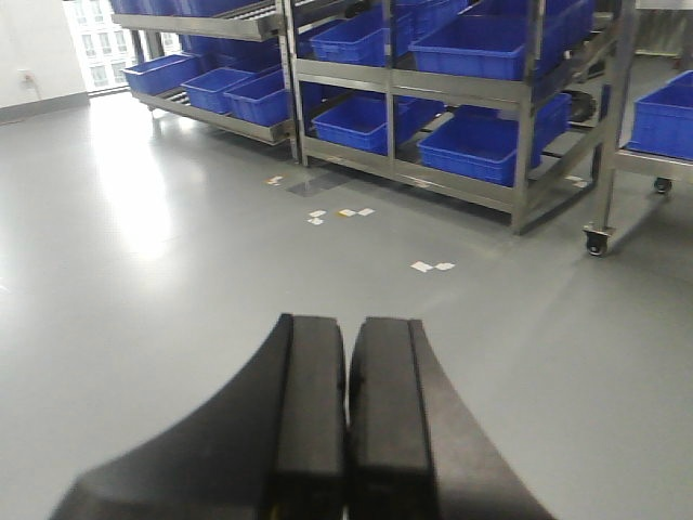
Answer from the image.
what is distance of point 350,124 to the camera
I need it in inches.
Roughly 110.8 inches.

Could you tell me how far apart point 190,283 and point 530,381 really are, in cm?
Estimated: 115.0 centimetres.

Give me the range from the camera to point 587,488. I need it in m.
The depth is 1.069 metres.

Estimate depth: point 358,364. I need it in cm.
Point 358,364 sits about 10.2 centimetres away.

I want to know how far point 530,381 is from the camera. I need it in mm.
It's 1339 millimetres away.

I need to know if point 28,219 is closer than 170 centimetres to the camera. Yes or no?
no

